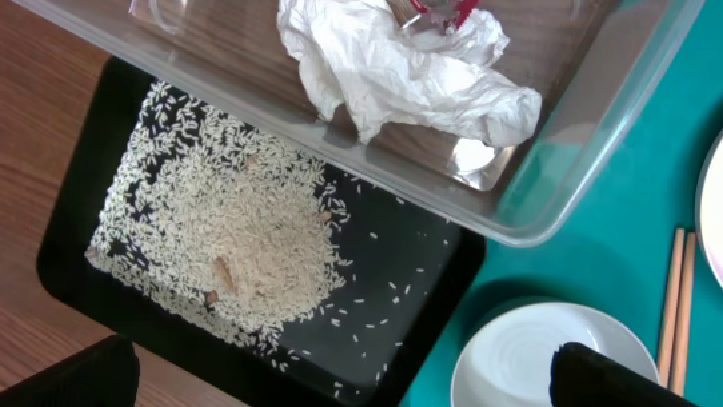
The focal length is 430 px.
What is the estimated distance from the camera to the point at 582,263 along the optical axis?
296mm

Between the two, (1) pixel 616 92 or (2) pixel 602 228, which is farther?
(2) pixel 602 228

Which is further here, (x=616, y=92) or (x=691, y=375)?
(x=691, y=375)

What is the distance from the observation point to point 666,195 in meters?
0.284

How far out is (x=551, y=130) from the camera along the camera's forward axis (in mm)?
265

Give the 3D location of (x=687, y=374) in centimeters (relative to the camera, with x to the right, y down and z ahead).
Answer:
(22.2, 11.6, 29.8)

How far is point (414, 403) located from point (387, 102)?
0.733ft

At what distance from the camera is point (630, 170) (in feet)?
0.933

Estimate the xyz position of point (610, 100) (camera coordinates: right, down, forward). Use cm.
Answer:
(11.3, -4.7, 19.9)

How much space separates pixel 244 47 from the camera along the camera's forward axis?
302 mm

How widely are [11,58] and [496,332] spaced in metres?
0.418

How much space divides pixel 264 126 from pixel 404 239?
5.27 inches

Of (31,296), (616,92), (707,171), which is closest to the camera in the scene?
(616,92)

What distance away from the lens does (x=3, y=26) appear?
320mm

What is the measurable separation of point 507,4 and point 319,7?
0.124 metres

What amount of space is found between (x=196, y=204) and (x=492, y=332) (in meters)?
0.234

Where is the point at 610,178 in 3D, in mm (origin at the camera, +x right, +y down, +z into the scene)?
(162, -17, 286)

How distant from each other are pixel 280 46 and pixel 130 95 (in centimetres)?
11.4

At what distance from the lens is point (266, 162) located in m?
0.311

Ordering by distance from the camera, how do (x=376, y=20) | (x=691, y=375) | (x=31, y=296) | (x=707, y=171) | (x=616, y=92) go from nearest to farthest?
(x=616, y=92) < (x=376, y=20) < (x=707, y=171) < (x=691, y=375) < (x=31, y=296)

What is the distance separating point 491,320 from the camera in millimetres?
293

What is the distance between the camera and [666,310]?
0.292 metres

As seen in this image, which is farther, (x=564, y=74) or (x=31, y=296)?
(x=31, y=296)
